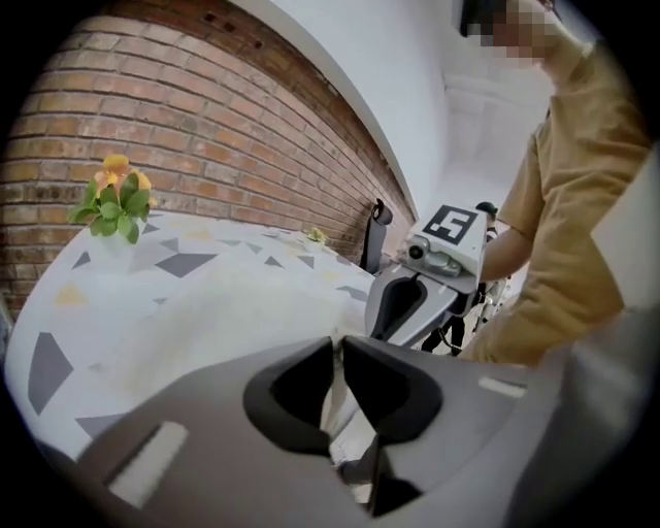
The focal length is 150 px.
How much further from the lens than the spot at pixel (386, 353) is the spot at pixel (406, 203)?
[A] 5686 mm [B] 3178 mm [C] 1776 mm [D] 10174 mm
C
How much further from the lens than the spot at pixel (301, 139) is the spot at pixel (440, 165)?
[A] 1946 mm [B] 1361 mm
B
How much further from the lens than the spot at pixel (430, 274) is the spot at pixel (360, 244)?
[A] 2622 mm [B] 1250 mm [C] 1810 mm
B
Kindly provide the distance between the spot at pixel (301, 139) and the spot at pixel (217, 203).
[A] 147 mm [B] 87 mm [C] 249 mm [D] 419 mm
D
